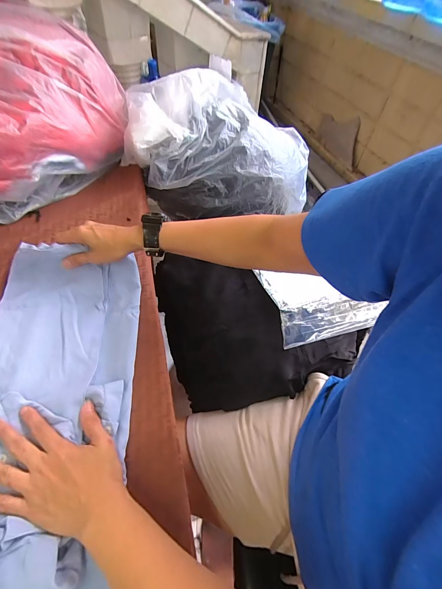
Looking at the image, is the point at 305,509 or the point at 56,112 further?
the point at 56,112

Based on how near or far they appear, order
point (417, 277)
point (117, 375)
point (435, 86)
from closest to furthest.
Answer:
point (417, 277) → point (117, 375) → point (435, 86)

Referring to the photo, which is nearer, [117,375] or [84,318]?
[117,375]

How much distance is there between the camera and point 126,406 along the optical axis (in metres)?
0.413

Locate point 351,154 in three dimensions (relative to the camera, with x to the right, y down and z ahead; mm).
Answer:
(886, -958, 1937)

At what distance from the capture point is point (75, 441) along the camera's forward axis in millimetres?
371

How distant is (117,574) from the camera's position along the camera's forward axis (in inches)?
10.24

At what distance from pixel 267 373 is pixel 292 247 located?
226 millimetres

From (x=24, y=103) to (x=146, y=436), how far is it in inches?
22.28

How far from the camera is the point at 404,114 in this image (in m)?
1.438

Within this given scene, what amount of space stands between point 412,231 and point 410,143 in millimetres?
1713

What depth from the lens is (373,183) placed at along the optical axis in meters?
0.247

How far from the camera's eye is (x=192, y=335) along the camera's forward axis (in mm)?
556

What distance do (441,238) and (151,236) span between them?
361mm

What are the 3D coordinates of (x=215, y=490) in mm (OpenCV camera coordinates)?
(-7, 290, 454)

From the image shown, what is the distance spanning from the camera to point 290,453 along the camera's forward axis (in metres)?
0.449

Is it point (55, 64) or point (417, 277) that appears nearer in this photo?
point (417, 277)

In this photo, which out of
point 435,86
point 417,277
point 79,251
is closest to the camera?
point 417,277

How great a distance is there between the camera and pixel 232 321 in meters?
0.522

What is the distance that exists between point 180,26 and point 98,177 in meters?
0.501

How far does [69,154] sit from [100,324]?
0.345 m

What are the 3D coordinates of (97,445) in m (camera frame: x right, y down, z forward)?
(-0.146, 0.178, 0.360)

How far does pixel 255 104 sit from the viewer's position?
1028 mm
